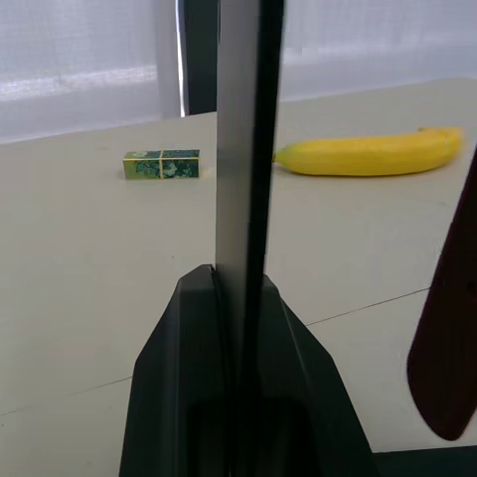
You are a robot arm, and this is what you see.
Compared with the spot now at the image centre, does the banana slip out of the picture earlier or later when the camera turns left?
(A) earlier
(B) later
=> (A)
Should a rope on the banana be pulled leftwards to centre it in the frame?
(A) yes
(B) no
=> (A)
